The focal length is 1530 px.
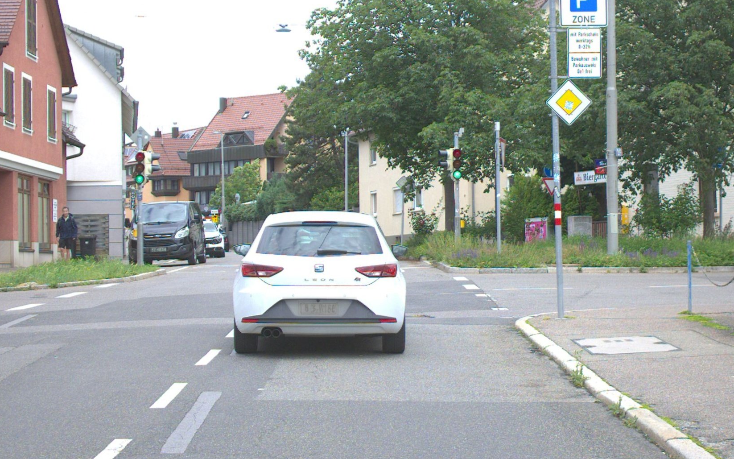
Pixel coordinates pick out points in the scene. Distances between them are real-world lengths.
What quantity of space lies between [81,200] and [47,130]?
538 cm

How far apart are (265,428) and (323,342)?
410 cm

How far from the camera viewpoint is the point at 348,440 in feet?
32.6

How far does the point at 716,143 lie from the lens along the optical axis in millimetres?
36376

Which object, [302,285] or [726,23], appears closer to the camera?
[302,285]

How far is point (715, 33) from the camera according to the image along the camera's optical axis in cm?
3565

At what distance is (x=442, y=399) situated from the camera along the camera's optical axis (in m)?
12.1

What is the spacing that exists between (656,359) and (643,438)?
433cm

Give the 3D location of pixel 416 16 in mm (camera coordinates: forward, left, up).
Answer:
(46919, -1532, 6510)

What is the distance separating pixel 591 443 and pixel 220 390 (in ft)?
12.4

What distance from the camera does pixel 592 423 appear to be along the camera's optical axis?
1081 centimetres

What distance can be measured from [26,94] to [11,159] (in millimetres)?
2338

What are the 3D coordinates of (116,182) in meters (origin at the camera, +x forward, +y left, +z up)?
(59.73, 9.80, 1.81)

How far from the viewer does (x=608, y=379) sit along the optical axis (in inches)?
509

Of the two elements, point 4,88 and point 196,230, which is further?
point 196,230

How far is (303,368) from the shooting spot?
46.8 ft

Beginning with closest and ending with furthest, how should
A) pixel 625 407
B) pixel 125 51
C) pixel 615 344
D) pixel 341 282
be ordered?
pixel 625 407 → pixel 341 282 → pixel 615 344 → pixel 125 51

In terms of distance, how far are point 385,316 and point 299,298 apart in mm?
819

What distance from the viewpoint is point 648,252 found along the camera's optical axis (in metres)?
33.8

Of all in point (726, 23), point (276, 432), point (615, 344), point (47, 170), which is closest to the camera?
point (276, 432)

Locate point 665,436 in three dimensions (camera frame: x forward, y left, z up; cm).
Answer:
(978, -191, -132)

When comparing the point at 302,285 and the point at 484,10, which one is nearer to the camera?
the point at 302,285

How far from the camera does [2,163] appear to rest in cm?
4044
